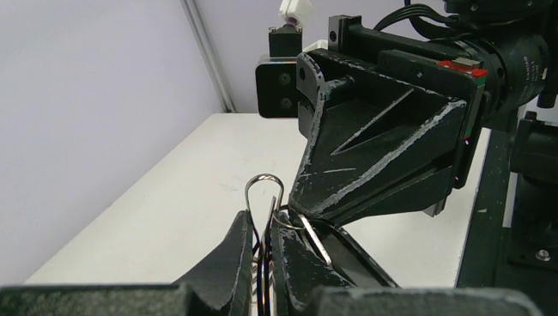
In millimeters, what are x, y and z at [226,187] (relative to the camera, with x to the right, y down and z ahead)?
(-105, 59, 733)

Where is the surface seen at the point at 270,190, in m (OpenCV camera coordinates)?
(-0.016, 0.060, 0.686)

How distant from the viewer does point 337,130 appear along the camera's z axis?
0.548 feet

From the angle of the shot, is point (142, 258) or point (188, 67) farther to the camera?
point (188, 67)

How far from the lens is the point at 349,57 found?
8.12 inches

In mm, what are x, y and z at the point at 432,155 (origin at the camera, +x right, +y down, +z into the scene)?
(63, -1, 153)

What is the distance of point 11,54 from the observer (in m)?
0.603

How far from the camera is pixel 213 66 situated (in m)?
0.970

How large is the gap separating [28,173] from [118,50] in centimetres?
29.4

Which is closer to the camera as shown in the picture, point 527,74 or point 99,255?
point 527,74

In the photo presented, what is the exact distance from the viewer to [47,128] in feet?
2.175

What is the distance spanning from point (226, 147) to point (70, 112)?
0.325m

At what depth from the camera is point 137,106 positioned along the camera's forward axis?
81.2 centimetres

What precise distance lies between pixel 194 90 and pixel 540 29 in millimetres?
813

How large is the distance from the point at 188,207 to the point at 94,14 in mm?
409

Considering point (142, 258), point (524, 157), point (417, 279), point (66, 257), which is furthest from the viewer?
point (66, 257)

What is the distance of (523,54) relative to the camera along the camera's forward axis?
0.707 feet

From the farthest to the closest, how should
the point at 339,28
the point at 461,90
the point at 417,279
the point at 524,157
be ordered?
the point at 417,279 → the point at 524,157 → the point at 339,28 → the point at 461,90

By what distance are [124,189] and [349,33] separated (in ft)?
2.394

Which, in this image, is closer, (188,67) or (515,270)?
(515,270)

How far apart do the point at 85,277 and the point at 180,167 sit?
30.9cm

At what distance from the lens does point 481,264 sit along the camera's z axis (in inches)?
18.04

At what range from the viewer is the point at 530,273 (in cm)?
43.0
